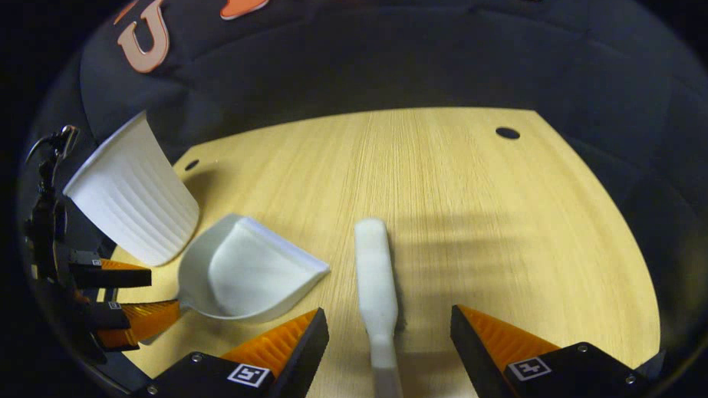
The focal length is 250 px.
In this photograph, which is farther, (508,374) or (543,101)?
(543,101)

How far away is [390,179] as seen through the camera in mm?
312

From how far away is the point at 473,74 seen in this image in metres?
0.403

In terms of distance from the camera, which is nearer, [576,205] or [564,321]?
[564,321]

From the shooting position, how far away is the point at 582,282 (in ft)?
0.554

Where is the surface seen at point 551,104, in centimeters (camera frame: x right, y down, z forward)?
(43.5, -26.7, 41.0)

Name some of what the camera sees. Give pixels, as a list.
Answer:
- small broom (377, 290)

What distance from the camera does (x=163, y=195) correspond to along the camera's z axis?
257 millimetres

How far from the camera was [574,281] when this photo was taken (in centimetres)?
17.4

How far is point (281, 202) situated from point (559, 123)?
2.097 ft

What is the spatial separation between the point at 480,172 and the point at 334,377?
31.1 cm

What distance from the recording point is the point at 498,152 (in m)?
0.323

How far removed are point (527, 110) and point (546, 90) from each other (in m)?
0.080

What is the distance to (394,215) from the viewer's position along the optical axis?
26.9cm

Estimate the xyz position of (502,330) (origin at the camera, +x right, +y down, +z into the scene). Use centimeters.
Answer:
(7.2, 7.1, 9.2)

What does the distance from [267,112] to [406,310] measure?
522 mm

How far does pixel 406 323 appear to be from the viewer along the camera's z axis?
186mm

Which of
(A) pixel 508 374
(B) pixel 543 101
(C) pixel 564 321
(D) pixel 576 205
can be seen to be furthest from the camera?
(B) pixel 543 101
